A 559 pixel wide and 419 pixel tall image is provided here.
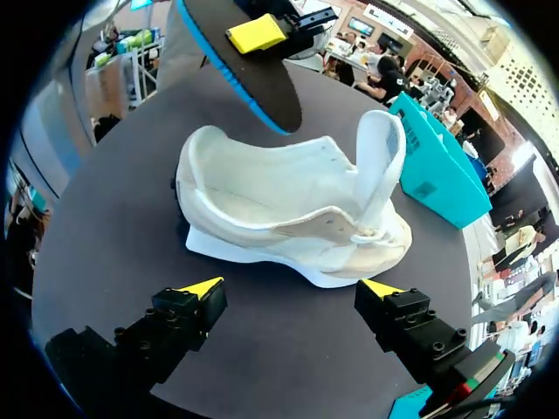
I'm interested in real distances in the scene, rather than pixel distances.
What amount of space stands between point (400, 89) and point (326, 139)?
1.84 metres

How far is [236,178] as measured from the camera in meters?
0.17

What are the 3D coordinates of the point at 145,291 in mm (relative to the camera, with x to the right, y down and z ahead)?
(-158, 84, 138)

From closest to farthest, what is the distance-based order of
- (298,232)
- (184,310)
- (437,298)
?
(184,310)
(298,232)
(437,298)

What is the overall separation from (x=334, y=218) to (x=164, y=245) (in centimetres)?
18.2

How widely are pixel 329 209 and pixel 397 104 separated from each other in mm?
580

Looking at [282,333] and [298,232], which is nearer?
[298,232]

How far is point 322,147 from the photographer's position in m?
0.15

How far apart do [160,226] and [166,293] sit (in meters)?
0.15

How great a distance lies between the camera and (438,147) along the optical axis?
261mm

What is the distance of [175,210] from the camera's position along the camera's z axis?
0.19 metres

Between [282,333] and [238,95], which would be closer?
[282,333]

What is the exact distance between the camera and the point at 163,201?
193mm

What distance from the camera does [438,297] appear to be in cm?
24.9

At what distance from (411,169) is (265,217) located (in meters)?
0.35

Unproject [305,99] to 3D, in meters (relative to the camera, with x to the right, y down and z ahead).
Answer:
(0.037, -0.314, 0.428)

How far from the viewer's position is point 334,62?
2025mm

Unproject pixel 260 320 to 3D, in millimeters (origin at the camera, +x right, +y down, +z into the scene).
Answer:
(-32, 110, 167)

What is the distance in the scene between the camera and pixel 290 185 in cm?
18.0

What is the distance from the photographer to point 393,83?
121.1 cm

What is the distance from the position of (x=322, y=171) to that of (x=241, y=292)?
5.81 inches

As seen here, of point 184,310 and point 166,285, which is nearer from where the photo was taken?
point 184,310

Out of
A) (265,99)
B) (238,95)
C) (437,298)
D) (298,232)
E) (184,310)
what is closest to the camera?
(184,310)
